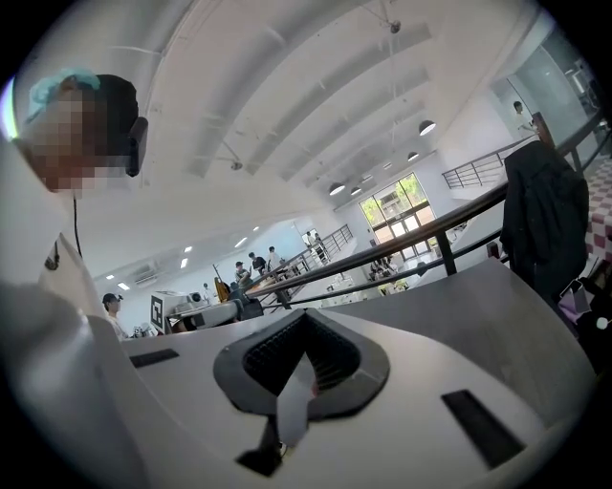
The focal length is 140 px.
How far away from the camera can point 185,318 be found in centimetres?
17.1

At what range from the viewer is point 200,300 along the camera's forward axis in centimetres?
24.6
